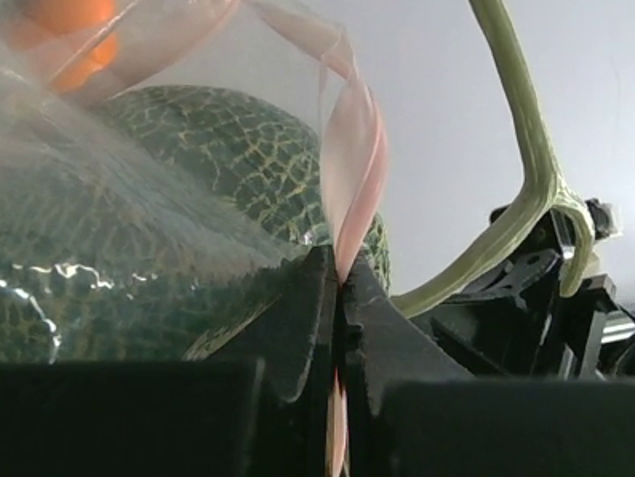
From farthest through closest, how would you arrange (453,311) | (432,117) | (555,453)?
(432,117) > (453,311) > (555,453)

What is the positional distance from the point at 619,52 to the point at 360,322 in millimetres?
548

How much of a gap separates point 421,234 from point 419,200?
0.044m

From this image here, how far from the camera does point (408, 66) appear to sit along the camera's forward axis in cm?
50.5

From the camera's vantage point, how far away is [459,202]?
0.615m

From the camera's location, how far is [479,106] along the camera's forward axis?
546mm

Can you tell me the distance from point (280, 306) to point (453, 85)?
460 millimetres

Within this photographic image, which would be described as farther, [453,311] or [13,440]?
[453,311]

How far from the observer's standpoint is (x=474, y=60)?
51.4 centimetres

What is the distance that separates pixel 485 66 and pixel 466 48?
28 millimetres

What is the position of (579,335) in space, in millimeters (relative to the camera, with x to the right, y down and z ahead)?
(122, 45, 287)

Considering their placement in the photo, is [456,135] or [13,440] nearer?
[13,440]

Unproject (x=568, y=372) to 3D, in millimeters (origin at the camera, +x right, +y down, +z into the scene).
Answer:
(109, 58, 270)

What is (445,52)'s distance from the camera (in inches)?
19.83

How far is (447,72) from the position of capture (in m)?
0.517

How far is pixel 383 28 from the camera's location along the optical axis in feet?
1.568

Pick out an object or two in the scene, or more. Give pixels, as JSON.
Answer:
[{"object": "zipper", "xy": [355, 143]}]

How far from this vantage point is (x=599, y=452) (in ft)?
0.106
